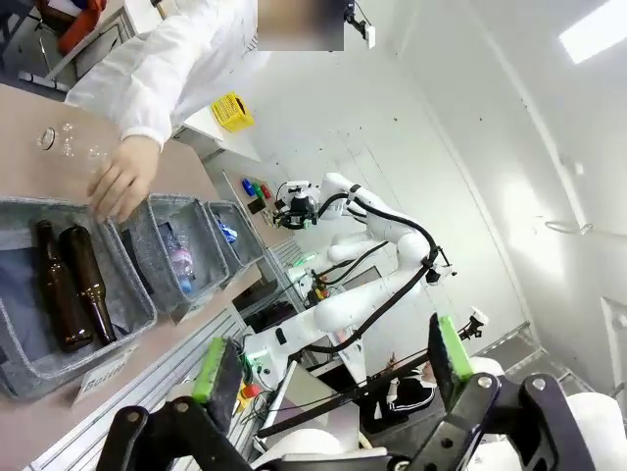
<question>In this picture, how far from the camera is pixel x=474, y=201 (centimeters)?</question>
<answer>352.8 centimeters</answer>
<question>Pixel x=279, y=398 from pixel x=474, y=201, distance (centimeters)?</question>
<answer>316.5 centimeters</answer>
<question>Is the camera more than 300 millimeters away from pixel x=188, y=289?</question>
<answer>yes</answer>
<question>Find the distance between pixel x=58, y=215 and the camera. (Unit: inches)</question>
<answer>17.8 inches</answer>
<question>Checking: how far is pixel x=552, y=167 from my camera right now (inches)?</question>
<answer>79.3 inches</answer>
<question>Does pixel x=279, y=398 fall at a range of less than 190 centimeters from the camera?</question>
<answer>yes</answer>
